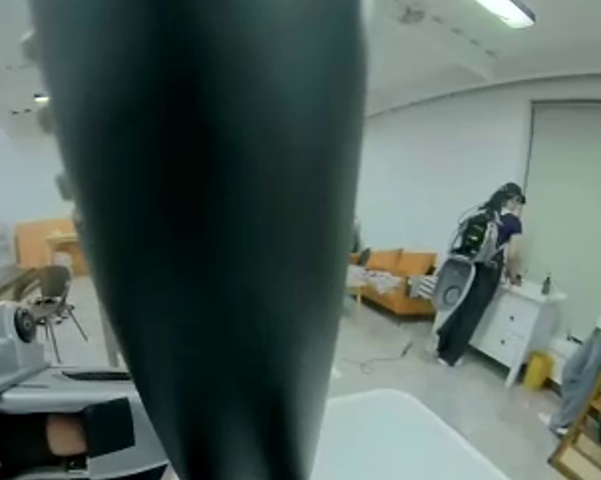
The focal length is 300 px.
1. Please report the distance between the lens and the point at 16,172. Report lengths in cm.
394.2 centimeters
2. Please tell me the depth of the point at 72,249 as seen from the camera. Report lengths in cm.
414.5 centimeters
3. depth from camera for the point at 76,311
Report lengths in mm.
2674 millimeters
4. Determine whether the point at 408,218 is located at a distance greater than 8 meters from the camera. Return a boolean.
False
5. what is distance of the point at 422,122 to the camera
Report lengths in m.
3.867 meters
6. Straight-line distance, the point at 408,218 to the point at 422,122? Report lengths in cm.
121.4 centimeters
